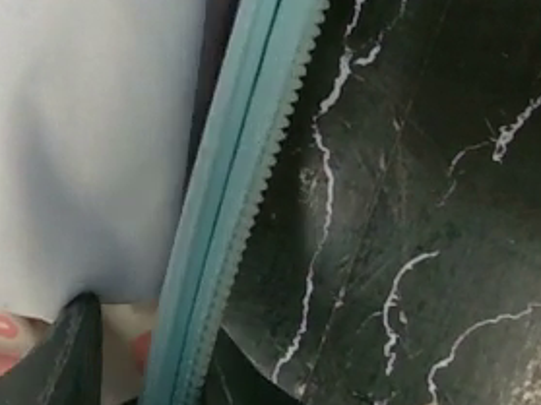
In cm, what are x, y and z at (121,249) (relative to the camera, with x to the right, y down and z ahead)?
(-2.7, 0.8, 13.7)

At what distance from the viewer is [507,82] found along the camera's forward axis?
224 mm

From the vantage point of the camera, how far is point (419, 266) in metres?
0.232

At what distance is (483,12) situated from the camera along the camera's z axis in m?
0.220

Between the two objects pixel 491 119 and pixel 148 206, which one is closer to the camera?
pixel 148 206

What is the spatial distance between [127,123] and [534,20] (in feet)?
0.450

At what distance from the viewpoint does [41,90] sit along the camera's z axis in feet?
0.405

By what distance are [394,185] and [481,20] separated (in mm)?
50

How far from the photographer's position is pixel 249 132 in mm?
106

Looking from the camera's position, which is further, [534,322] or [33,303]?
[534,322]

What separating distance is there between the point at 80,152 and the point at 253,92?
36mm

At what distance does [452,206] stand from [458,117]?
0.025 metres

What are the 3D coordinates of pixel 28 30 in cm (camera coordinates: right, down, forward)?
(-4.0, -2.9, 12.2)

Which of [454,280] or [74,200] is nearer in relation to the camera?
[74,200]

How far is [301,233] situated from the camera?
9.03 inches

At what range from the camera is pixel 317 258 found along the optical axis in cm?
23.1

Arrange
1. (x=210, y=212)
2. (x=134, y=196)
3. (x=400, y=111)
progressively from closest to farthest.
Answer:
(x=210, y=212) < (x=134, y=196) < (x=400, y=111)

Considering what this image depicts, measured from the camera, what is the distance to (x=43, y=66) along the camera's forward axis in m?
0.123

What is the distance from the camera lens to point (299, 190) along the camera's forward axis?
8.94 inches

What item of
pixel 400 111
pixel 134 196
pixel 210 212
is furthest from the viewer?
pixel 400 111

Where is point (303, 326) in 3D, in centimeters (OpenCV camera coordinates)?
(0.9, 3.8, 23.4)

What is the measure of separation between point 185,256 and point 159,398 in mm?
22

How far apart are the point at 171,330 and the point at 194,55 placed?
0.163 ft
